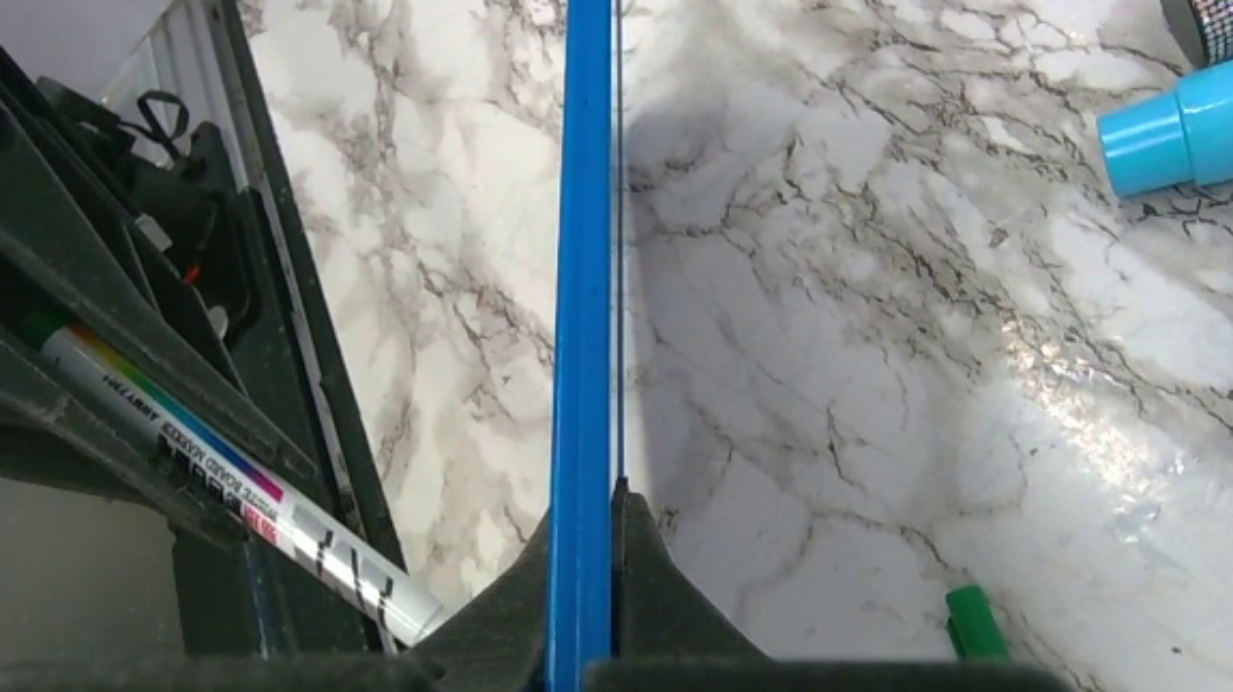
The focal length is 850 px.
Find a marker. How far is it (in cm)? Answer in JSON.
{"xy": [273, 508], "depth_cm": 15.6}
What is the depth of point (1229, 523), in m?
0.22
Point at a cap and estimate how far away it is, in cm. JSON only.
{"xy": [1144, 144], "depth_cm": 23.3}
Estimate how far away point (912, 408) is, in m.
0.28
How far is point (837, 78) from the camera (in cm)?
32.6
